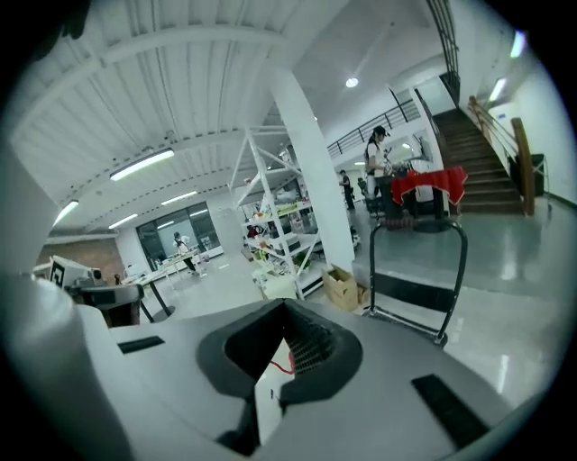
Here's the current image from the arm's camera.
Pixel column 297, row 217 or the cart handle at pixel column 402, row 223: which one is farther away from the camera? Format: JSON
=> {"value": "pixel column 297, row 217"}
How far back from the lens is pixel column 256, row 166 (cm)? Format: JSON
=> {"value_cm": 195.3}
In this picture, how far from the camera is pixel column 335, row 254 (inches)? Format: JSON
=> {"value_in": 54.8}
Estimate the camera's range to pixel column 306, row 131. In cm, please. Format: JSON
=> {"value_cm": 115.6}
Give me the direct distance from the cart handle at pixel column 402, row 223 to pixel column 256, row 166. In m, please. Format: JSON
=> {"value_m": 2.005}
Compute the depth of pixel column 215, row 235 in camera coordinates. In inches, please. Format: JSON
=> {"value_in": 218.8}
